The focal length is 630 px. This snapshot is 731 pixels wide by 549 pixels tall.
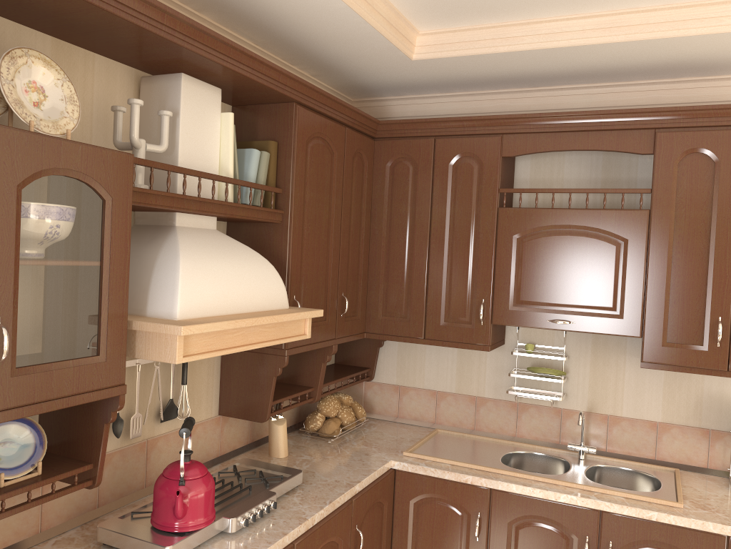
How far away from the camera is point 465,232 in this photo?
2.82 m

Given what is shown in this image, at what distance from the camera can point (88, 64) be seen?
1.86 m

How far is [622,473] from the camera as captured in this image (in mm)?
2695

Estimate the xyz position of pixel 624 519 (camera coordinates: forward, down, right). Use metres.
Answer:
(2.27, 0.88, 0.93)

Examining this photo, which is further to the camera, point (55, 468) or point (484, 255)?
point (484, 255)

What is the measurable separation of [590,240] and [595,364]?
2.05ft

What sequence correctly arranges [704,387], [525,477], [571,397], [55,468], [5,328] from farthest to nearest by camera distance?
[571,397]
[704,387]
[525,477]
[55,468]
[5,328]

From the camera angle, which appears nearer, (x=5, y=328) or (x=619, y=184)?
(x=5, y=328)

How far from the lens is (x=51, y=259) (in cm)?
144

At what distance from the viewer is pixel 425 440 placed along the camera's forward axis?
9.60ft

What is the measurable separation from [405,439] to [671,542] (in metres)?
1.16

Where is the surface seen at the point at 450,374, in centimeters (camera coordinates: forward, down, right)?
(316, 50, 43)

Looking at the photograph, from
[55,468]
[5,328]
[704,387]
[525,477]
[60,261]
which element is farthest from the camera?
[704,387]

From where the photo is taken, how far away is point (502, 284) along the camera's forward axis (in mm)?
2745

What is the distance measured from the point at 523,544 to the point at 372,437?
0.83m

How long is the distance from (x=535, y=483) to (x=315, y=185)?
4.74 feet

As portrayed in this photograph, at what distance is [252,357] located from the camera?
2.44 metres

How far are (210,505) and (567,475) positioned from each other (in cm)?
147

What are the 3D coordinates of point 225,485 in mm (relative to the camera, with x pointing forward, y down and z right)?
(2099, 699, -463)

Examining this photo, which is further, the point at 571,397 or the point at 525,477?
the point at 571,397

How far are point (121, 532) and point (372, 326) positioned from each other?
59.9 inches

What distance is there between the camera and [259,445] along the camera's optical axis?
2.74m

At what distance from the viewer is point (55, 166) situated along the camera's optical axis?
142 centimetres
